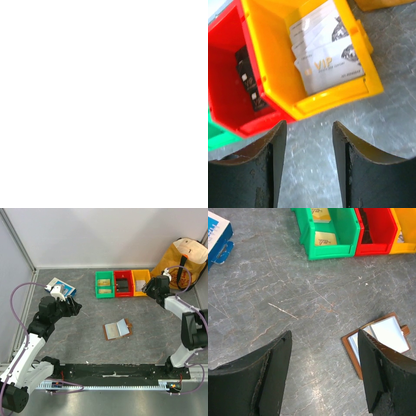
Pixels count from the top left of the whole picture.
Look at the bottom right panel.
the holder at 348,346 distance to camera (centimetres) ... 37.5
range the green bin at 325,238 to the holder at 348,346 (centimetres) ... 27.0
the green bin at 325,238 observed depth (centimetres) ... 42.4
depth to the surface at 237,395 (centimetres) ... 6.1
